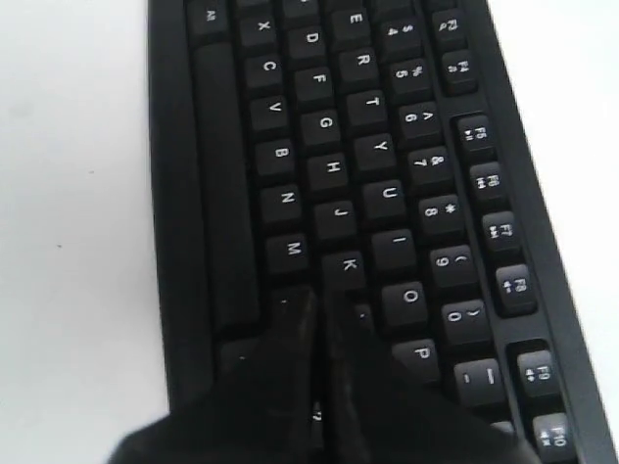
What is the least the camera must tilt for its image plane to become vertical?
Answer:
76°.
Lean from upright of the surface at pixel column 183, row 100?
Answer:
84°.
